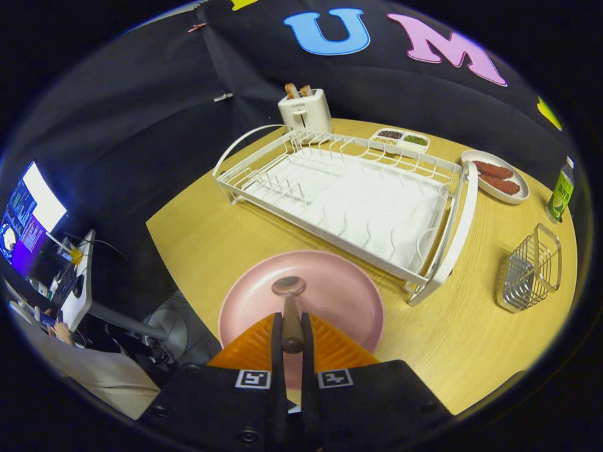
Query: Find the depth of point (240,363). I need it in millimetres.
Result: 73 millimetres.
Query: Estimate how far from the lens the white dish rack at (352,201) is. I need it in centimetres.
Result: 34.6 centimetres.
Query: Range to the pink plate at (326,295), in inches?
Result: 9.2 inches.
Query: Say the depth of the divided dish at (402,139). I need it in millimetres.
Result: 486 millimetres.
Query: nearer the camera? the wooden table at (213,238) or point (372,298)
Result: Point (372,298).
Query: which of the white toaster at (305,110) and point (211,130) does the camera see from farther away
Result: Point (211,130).
